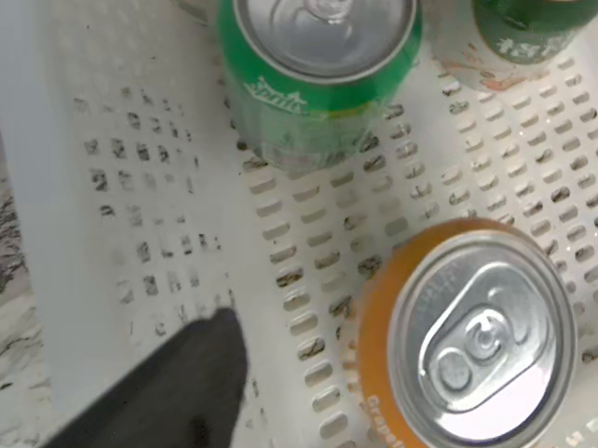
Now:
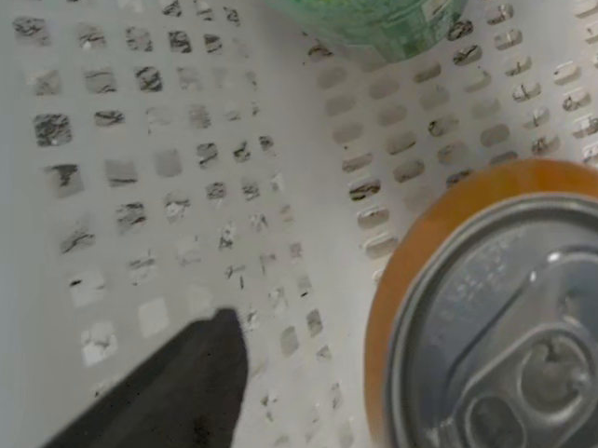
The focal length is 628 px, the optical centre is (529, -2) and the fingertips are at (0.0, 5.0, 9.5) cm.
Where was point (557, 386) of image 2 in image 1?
[488, 345]
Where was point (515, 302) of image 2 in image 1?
[463, 294]
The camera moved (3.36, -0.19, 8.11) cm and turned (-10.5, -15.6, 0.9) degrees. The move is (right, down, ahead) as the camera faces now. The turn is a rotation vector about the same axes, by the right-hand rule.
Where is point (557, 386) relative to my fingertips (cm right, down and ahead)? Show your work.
Same point in image 1: (488, 345)
Lens distortion: small
Corrected for the turn = (488, 345) rotated by (10.5, 15.6, -0.9) degrees = (662, 211)
Shift in y = 211 - 386 = -175 px
Pixels from centre = 211 - (-2) = 213 px
Depth = (focal length · move down - pixels from centre · move ahead) / shift = (628 · (-0.19) - 213 · 8.11) / (-175) = (-119.32 - 1727.43) / (-175) = -1846.75 / (-175) = 10.6 cm
Right of the camera ≈ 0.5 cm
Down from the camera ≈ 6.1 cm
Offset = (right, down, depth) - fingertips = (0.5, 6.1, 10.6) - (0.0, 5.0, 9.5) = (0.5, 1.1, 1.1) cm
Would closing now pinch that exact spot? maybe
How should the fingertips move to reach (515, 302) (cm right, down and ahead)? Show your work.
Same point in image 1: (463, 294)
Lens distortion: small, but non-square pixels can throw off triangulation
Estimated depth ≈ 10.4 cm
Right of the camera ≈ -0.2 cm
Down from the camera ≈ 4.7 cm
Offset = (right, down, depth) - fingertips = (-0.2, 4.7, 10.4) - (0.0, 5.0, 9.5) = (-0.2, -0.3, 0.9) cm
Would closing now pinch that exact spot? maybe
